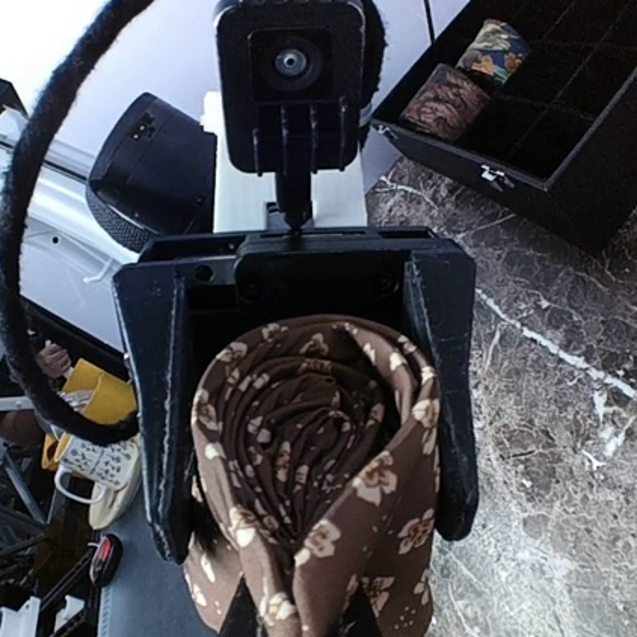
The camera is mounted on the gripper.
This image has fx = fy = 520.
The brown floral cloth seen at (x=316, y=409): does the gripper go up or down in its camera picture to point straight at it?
Up.
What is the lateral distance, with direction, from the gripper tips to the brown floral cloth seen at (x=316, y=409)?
0.004m right.
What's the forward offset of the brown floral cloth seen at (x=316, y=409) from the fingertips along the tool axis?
Roughly 0.025m.
